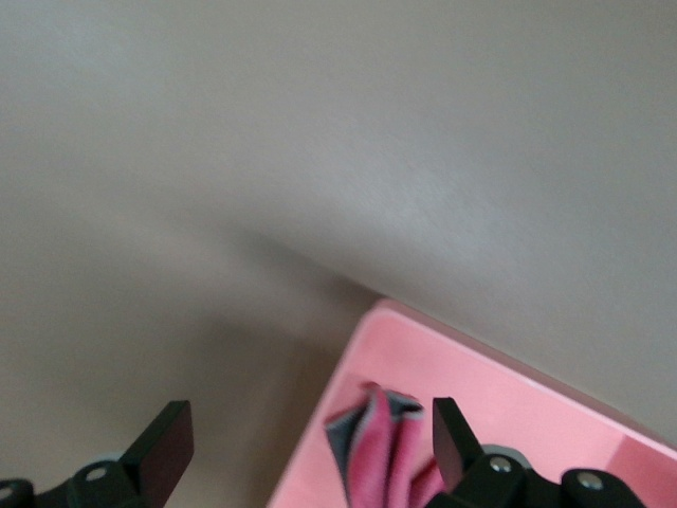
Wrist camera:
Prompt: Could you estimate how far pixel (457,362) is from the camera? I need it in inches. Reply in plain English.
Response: It's roughly 12.9 in from the lens.

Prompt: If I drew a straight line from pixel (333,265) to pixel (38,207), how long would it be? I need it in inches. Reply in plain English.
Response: My estimate is 10.5 in.

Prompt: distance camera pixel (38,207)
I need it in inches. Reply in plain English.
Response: Estimated at 14.1 in.

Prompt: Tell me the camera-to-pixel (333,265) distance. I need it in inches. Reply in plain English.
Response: The depth is 13.2 in.

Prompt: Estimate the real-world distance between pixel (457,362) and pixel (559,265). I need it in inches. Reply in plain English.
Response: 4.3 in

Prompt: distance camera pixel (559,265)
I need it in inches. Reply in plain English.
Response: Estimated at 12.5 in.

